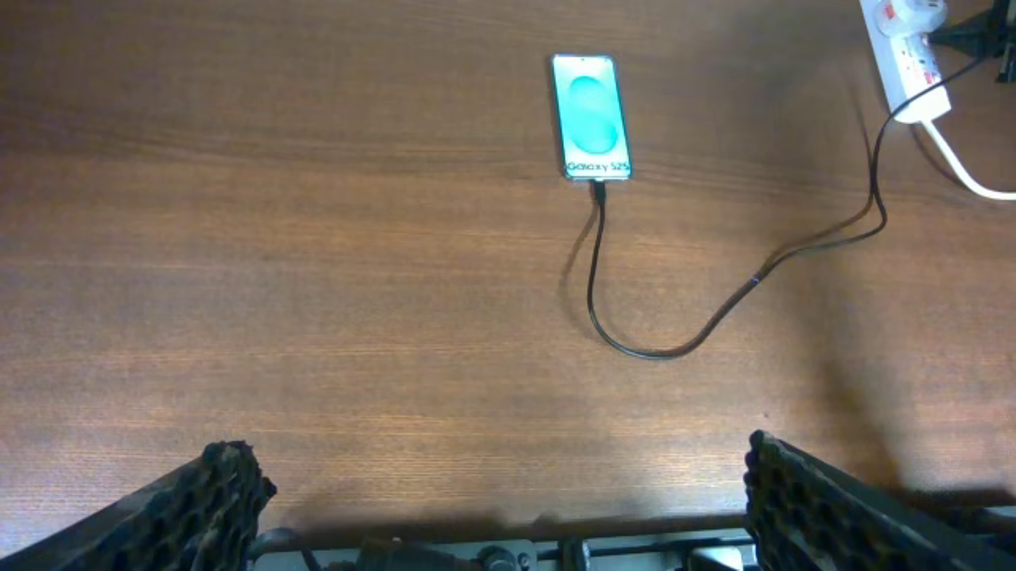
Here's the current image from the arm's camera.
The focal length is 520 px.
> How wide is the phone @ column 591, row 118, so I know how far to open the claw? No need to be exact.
7 cm
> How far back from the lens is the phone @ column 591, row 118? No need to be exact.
53 cm
